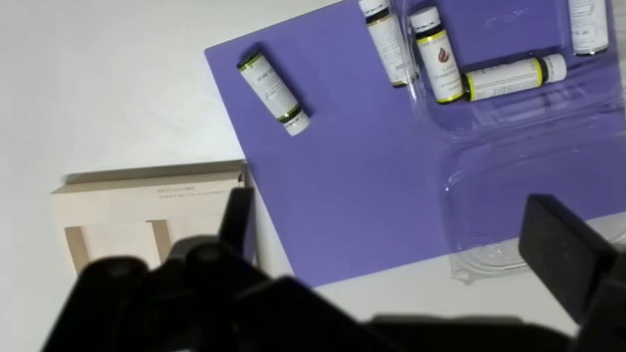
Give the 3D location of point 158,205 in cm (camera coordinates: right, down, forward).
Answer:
(-14.4, 2.7, 46.4)

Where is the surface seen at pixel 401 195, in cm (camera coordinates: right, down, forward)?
(8.4, 1.8, 48.2)

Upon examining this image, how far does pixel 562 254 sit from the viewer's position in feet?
0.457

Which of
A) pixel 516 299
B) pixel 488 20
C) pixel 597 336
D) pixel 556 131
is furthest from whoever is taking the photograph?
pixel 516 299

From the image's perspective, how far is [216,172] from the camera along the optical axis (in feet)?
1.568

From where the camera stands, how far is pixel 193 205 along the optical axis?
0.461m

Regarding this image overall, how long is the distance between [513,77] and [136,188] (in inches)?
13.58

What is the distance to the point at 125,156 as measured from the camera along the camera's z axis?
0.476 m

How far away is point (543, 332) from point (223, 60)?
0.383 metres

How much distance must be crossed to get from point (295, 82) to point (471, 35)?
15.4cm

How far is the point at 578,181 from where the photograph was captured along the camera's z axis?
18.43 inches

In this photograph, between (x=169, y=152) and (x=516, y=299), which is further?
(x=516, y=299)

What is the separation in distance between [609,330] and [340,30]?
0.366m

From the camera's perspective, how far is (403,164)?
1.539 ft

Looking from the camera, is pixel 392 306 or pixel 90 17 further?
pixel 392 306

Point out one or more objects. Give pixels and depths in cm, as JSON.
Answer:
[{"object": "purple sheet", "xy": [345, 178], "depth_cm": 47.7}, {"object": "box-side bottle", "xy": [387, 41], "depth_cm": 40.5}, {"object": "tabletop", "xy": [28, 62], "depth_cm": 44.1}, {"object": "loose bottle", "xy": [274, 92], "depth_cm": 42.6}, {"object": "pale tray", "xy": [131, 205], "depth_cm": 46.5}]

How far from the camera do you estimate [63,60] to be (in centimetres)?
44.0

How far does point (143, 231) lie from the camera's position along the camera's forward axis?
0.496 meters
